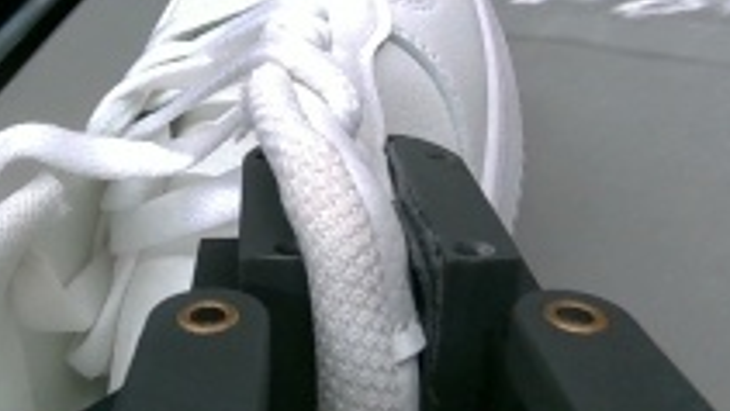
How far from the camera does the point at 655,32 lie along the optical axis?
0.878 feet

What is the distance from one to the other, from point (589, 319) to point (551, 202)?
16.4 cm

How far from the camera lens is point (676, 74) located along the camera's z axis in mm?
257

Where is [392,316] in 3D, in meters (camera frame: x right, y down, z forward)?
(0.003, 0.012, 0.083)

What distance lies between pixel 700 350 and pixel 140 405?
0.18 m

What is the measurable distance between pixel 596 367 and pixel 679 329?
0.497 ft

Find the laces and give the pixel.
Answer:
(150, 136)

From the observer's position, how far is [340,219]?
0.09m

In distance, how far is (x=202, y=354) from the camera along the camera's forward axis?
2.64 inches

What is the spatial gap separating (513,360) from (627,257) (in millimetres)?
158

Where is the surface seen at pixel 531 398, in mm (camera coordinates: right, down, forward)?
(15, 17, 70)

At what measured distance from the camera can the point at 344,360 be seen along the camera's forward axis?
0.08 m

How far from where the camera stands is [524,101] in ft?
0.87

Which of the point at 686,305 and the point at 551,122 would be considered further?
the point at 551,122

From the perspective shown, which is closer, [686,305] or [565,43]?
[686,305]

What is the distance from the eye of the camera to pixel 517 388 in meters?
0.07

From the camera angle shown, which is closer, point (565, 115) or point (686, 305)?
point (686, 305)

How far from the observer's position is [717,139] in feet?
0.78
